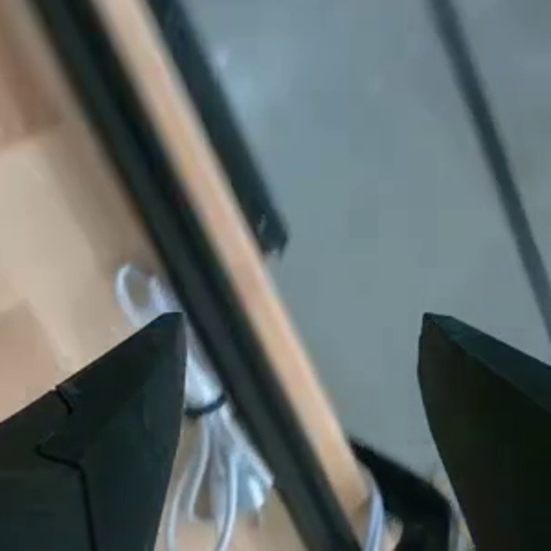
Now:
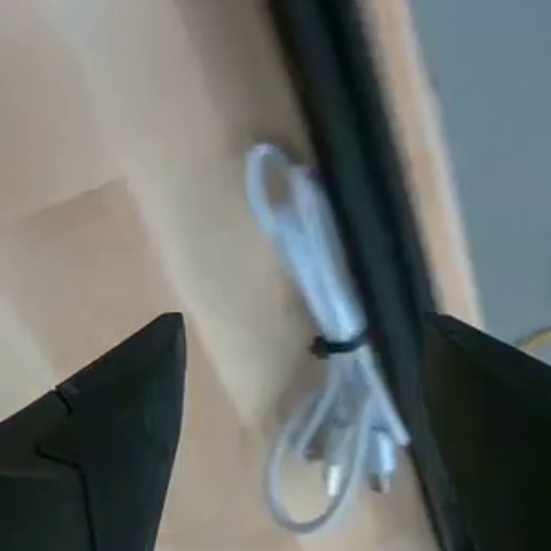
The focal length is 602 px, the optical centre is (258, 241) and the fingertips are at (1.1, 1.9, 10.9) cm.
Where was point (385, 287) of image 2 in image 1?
[234, 363]
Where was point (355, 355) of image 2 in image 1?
[218, 415]
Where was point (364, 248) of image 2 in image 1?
[211, 336]
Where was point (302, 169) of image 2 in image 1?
[156, 280]
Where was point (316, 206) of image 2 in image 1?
[170, 304]
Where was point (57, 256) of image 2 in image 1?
out of view
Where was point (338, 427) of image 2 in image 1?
[218, 480]
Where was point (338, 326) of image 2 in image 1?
[199, 391]
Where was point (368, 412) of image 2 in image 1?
[236, 459]
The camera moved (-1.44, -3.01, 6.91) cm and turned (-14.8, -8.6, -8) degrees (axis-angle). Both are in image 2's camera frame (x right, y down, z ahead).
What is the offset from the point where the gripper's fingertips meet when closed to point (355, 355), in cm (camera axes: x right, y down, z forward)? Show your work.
Same point in image 1: (218, 415)
Lens distortion: small
With the camera's turn undone = (218, 415) rotated by (14.8, 8.6, 8) degrees = (296, 254)
Disparity in y = 254 - 355 = -101 px
Pixels from centre = 254 - 241 = 13 px
Depth = (focal length * move down - pixels from centre * move ahead) / disparity = (602 * (-3.01) - 13 * 6.91) / (-101) = (-1812.02 - 89.83) / (-101) = -1901.85 / (-101) = 18.8 cm
Right of the camera = (x - centre x) * depth / focal length = (355 - 258) * 18.8 / 602 = 3.0 cm
Down from the camera = (y - centre y) * depth / focal length = (355 - 241) * 18.8 / 602 = 3.6 cm
From the fingertips = (right, down, depth) - fingertips = (3.0, 3.6, 18.8) - (1.1, 1.9, 10.9) = (1.9, 1.7, 7.9) cm
Is that point where the fingertips would close? no
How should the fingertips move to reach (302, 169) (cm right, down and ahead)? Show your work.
Same point in image 1: (156, 280)
Lens distortion: small
With the camera's turn undone = (156, 280) rotated by (14.8, 8.6, 8) degrees = (253, 115)
Disparity in y = 115 - 169 = -54 px
Pixels from centre = 115 - 241 = -126 px
Depth = (focal length * move down - pixels from centre * move ahead) / disparity = (602 * (-3.01) - (-126) * 6.91) / (-54) = (-1812.02 - (-870.66)) / (-54) = -941.36 / (-54) = 17.4 cm
Right of the camera = (x - centre x) * depth / focal length = (302 - 258) * 17.4 / 602 = 1.3 cm
Down from the camera = (y - centre y) * depth / focal length = (169 - 241) * 17.4 / 602 = -2.1 cm
From the fingertips = (right, down, depth) - fingertips = (1.3, -2.1, 17.4) - (1.1, 1.9, 10.9) = (0.2, -4.0, 6.5) cm
Is that point where the fingertips would close? no
